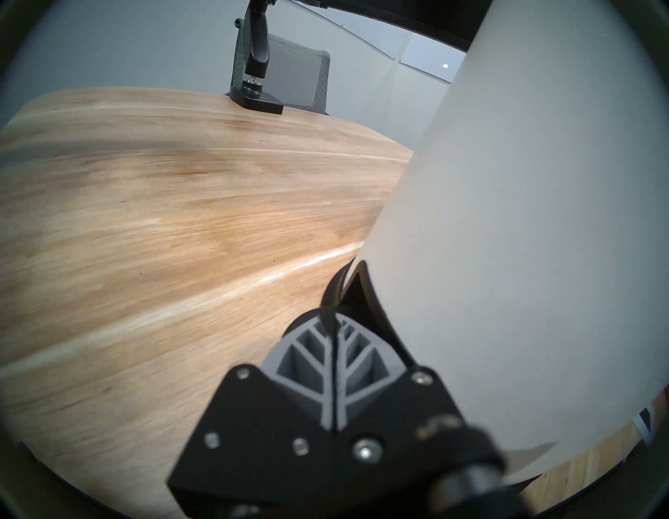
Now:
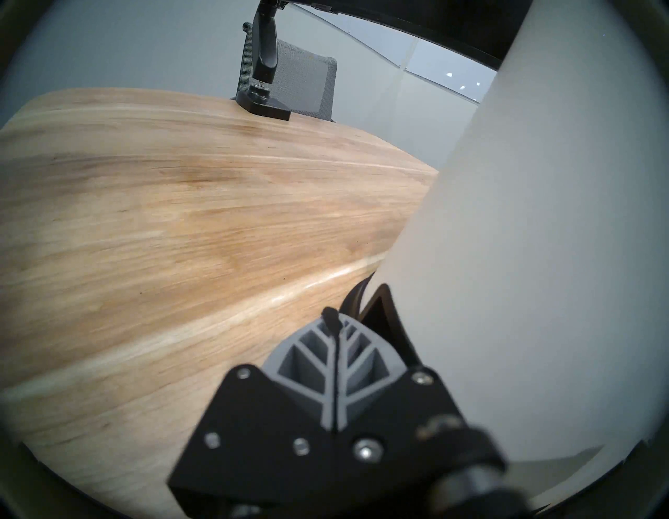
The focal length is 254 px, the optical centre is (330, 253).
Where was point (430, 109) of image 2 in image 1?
[426, 101]
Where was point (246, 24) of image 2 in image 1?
[238, 20]
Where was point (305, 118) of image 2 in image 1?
[298, 112]
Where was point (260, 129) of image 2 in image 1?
[252, 123]
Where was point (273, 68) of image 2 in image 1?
[265, 63]
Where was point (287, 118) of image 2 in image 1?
[279, 112]
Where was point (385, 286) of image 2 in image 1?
[362, 263]
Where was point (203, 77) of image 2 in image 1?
[197, 73]
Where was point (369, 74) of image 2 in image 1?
[364, 67]
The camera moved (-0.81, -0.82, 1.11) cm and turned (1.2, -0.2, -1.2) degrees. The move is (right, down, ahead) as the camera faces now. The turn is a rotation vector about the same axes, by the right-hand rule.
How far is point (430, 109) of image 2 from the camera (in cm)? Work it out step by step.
Same point in image 1: (426, 101)
Lens distortion: too large to triangulate
Estimated depth ≈ 237.8 cm
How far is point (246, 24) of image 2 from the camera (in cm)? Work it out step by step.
Same point in image 1: (238, 20)
Lens distortion: too large to triangulate
Estimated depth ≈ 69.8 cm
